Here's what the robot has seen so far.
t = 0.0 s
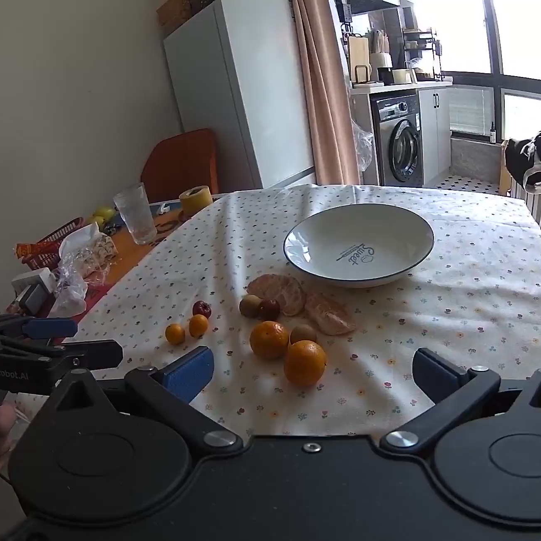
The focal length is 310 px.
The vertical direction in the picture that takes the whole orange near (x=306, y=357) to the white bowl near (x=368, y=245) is up.
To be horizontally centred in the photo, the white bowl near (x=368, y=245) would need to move left.
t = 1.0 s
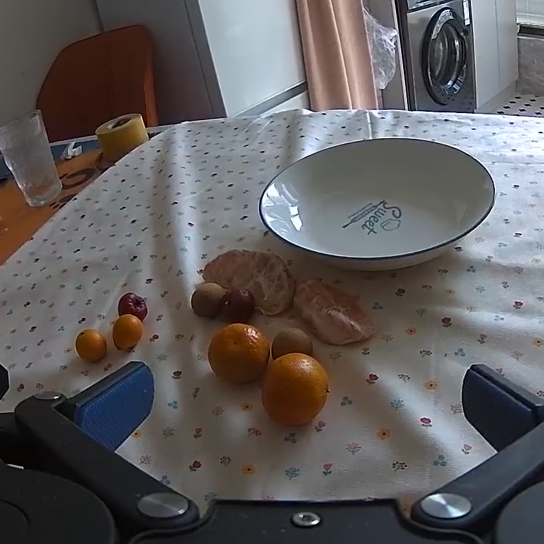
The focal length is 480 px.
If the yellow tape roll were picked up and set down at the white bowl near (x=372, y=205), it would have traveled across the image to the right.
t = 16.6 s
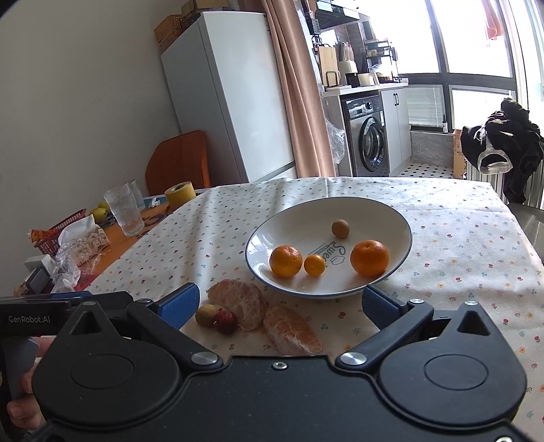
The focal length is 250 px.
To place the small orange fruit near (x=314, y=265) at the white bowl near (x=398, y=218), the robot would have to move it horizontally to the right in the image.
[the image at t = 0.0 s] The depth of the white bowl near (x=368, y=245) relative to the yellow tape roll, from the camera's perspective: closer.
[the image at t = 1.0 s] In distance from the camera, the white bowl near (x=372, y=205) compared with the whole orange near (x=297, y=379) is farther.
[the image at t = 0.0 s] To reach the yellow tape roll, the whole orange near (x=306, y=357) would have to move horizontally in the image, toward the left.
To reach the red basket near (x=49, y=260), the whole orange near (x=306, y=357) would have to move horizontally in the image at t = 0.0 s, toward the left.
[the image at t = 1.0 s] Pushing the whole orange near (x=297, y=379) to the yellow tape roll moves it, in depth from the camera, farther
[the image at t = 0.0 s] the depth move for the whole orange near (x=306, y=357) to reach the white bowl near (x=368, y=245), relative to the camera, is farther
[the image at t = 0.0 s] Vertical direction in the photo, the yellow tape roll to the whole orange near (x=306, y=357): down.
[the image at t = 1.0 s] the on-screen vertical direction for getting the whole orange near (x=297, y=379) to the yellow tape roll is up
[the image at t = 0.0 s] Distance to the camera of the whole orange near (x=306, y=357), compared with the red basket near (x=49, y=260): closer.
